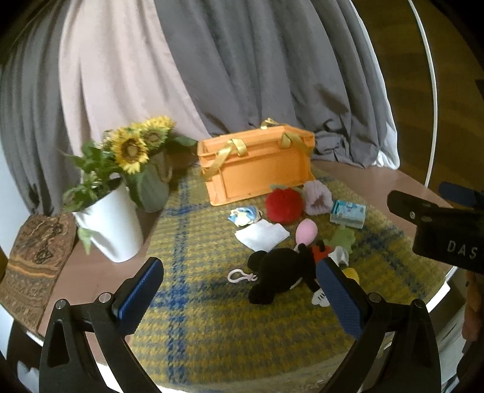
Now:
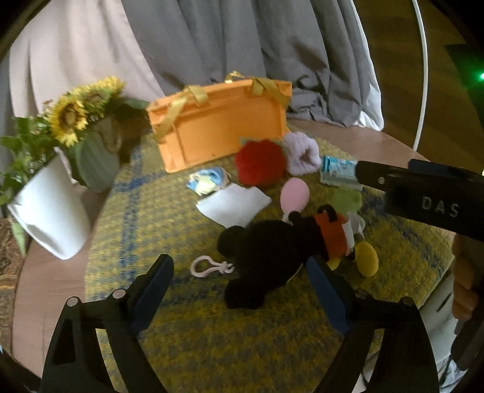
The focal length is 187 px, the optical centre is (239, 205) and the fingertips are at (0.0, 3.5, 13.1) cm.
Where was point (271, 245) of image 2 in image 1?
[281, 263]
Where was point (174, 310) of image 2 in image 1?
[212, 303]
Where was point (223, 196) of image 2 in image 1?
[254, 229]
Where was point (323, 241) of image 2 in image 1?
[314, 264]
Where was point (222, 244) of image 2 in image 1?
[250, 262]
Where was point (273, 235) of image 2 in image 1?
[285, 258]
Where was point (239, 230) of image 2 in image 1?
[263, 253]
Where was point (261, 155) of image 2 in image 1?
[284, 200]
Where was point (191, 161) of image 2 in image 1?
[231, 198]
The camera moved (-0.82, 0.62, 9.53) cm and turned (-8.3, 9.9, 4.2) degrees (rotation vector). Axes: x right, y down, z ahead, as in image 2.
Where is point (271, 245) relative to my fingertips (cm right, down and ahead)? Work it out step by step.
Same point in image 1: (281, 263)
Lens distortion: too large to triangulate
Depth by eye: about 14.9 cm
Right of the camera = (x - centre x) * depth / focal length = (271 - 239) * 14.9 / 187 = 2.5 cm
Down from the camera = (y - centre y) * depth / focal length = (245 - 205) * 14.9 / 187 = 3.2 cm
From the fingertips = (right, down, depth) - fingertips = (2.5, 3.2, 14.9) - (0.0, 3.5, 13.1) = (2.5, -0.3, 1.8) cm
Would closing now pinch that exact spot? no
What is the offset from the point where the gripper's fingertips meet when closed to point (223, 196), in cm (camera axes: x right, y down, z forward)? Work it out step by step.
Same point in image 1: (254, 229)
Lens distortion: small
Without the rotation = (254, 229) rotated by (8.3, -9.9, -4.2) degrees = (222, 202)
Parallax in y = 202 - 196 = 6 px, too small to triangulate
Depth by eye: about 26.1 cm
Right of the camera = (x - centre x) * depth / focal length = (223 - 239) * 26.1 / 187 = -2.2 cm
Down from the camera = (y - centre y) * depth / focal length = (196 - 205) * 26.1 / 187 = -1.3 cm
From the fingertips = (right, down, depth) - fingertips = (-2.2, -1.3, 26.1) - (0.0, 3.5, 13.1) = (-2.2, -4.8, 13.0) cm
Would closing now pinch that exact spot? no
